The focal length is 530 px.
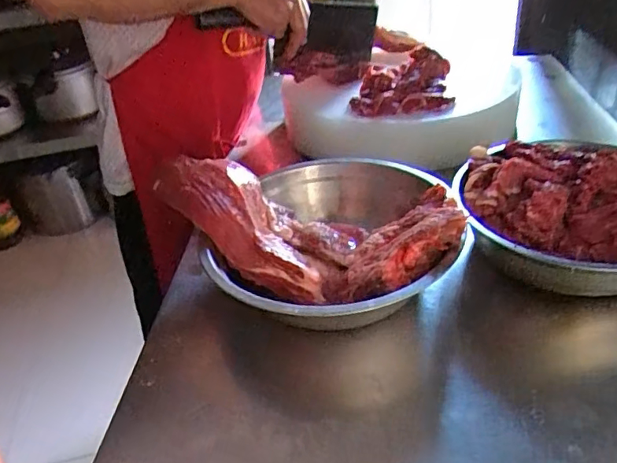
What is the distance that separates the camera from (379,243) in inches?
20.56

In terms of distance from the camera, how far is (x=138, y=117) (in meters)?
0.783

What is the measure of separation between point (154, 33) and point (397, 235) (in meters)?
0.441

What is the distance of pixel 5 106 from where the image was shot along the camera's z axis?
1.983m

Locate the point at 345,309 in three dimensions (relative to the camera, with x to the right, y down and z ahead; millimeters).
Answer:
(30, 63, 431)

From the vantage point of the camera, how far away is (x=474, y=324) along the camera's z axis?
1.797 feet

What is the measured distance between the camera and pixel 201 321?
55.0 cm

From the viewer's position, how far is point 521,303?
0.538 meters

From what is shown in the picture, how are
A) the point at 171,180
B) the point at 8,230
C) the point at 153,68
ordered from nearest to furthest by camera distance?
the point at 171,180 → the point at 153,68 → the point at 8,230

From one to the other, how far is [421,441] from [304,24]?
1.818ft

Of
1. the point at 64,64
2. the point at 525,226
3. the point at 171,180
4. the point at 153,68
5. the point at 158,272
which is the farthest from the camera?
the point at 64,64

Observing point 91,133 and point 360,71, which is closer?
point 360,71

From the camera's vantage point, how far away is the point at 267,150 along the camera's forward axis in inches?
34.49

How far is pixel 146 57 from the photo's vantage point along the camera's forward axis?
0.726 metres

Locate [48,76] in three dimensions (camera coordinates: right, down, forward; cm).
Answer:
(-102.2, -60.8, 206.7)

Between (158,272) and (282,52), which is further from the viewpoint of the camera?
(158,272)

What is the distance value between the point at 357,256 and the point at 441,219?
93 millimetres

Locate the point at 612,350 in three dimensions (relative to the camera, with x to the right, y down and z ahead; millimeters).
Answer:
(300, 118, 519)

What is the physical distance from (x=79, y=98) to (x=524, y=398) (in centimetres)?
208.1

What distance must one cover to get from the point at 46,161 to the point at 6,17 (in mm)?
616

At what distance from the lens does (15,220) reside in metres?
2.362

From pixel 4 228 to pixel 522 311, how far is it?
2432 millimetres

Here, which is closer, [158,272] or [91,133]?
[158,272]
